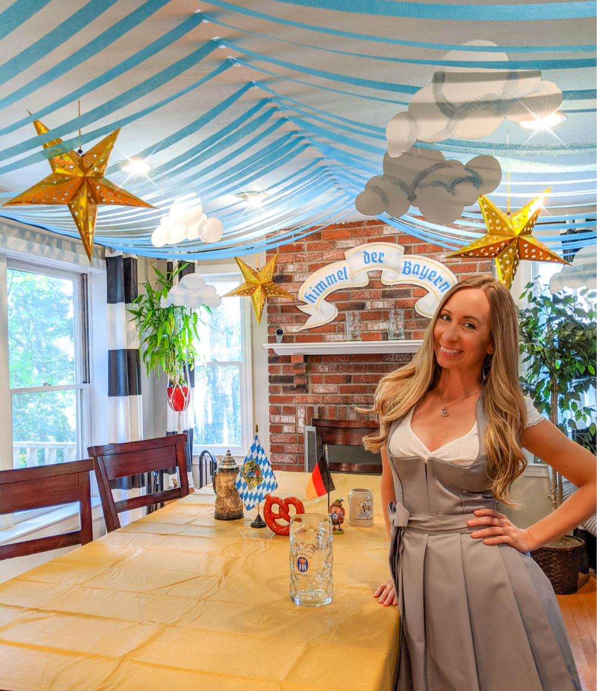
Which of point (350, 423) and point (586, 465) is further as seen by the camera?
point (350, 423)

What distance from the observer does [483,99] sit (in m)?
1.34

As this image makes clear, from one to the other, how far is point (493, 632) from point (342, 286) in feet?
10.6

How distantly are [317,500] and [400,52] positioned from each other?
1653mm

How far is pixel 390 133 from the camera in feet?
4.89

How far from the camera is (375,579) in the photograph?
1437 mm

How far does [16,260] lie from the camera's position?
3.54 m

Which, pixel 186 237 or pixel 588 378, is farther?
pixel 588 378

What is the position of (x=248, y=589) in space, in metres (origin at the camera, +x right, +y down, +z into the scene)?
(-0.12, 0.61, 1.38)

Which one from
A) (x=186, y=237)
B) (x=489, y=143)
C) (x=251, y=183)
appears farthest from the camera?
(x=251, y=183)

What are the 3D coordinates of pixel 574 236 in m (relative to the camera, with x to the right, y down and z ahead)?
(1.42, -0.56, 2.84)

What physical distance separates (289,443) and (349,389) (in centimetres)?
66

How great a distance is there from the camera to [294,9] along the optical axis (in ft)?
5.13

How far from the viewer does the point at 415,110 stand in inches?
55.1

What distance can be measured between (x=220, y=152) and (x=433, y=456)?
6.11 ft

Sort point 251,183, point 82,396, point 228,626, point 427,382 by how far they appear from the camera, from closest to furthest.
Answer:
point 228,626 → point 427,382 → point 251,183 → point 82,396

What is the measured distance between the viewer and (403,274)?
4105 millimetres

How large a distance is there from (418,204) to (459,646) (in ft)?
4.37

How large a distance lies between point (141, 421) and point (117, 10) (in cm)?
320

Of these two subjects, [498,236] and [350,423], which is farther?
[350,423]

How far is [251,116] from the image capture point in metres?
2.20

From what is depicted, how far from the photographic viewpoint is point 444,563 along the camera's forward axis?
126 centimetres

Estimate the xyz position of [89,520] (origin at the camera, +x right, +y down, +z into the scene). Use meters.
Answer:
(-0.73, 0.61, 1.92)
